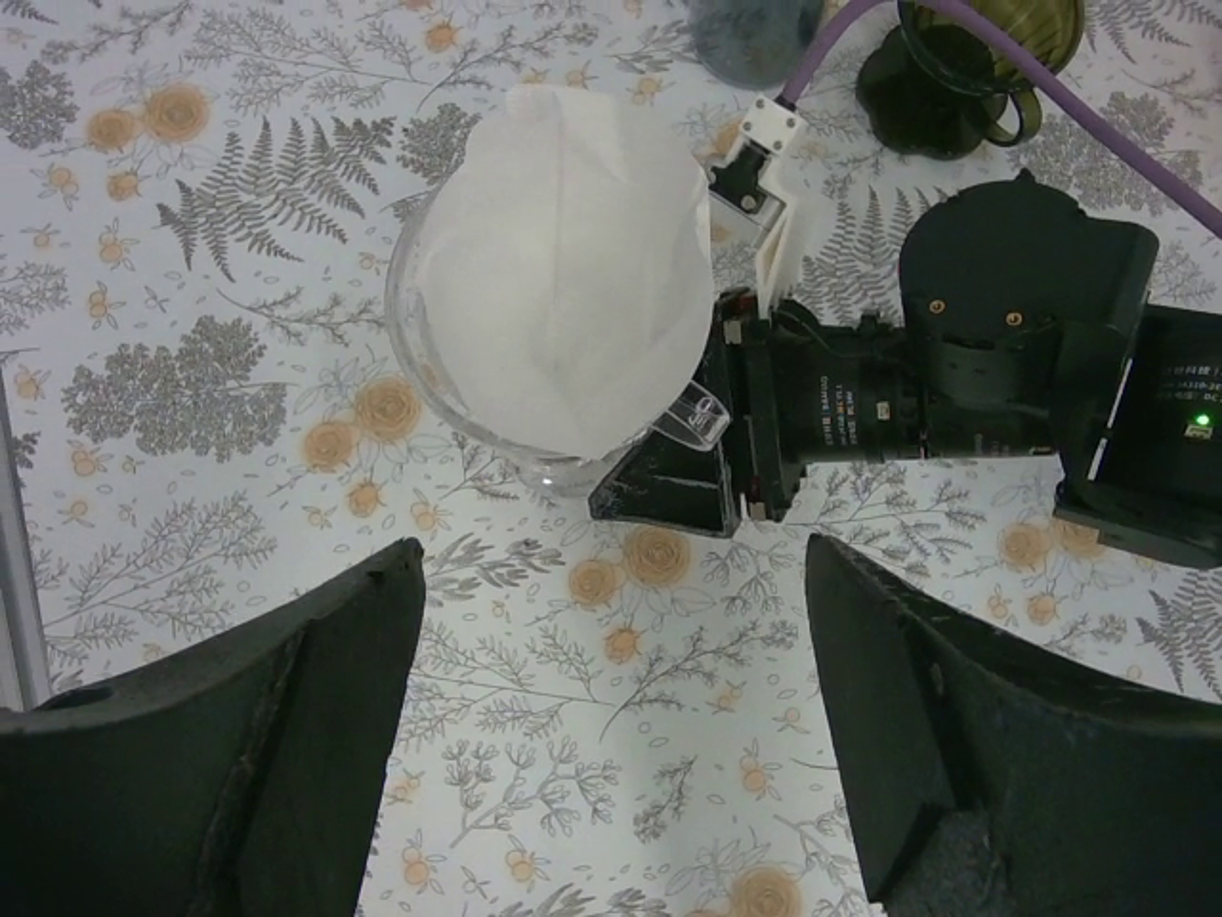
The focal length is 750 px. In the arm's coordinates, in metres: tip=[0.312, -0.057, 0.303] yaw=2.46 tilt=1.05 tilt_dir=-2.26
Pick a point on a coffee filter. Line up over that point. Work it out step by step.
Coffee filter: pixel (556, 268)
Spot straight below the gripper: (610, 589)
Error right in the image ~ -0.016 m
Error up in the image ~ 0.091 m
Image right, in the arm's axes = (cos(yaw), sin(yaw)) = (cos(2.46), sin(2.46)) = (-0.777, 0.630)
Image up, in the arm's axes = (-sin(yaw), cos(yaw)) = (-0.630, -0.777)
Move = error right * image right + error up * image up = -0.016 * (-0.777, 0.630) + 0.091 * (-0.630, -0.777) = (-0.045, -0.081) m
Goal = tip + move = (0.312, -0.057) + (-0.045, -0.081) = (0.267, -0.138) m
Distance to move = sqrt((-0.045)**2 + (-0.081)**2) = 0.093 m
Already lined up (within 0.02 m)? 0.093 >= 0.02, so no
